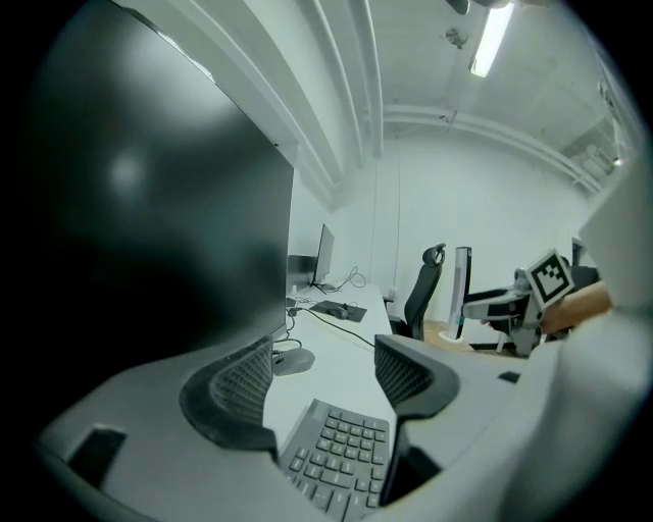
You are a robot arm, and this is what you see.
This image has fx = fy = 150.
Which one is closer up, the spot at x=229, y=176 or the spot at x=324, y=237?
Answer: The spot at x=229, y=176.
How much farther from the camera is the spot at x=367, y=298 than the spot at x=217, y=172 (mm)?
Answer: 953 millimetres.
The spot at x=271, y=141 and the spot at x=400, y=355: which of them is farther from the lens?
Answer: The spot at x=271, y=141.
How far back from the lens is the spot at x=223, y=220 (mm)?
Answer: 143 millimetres.
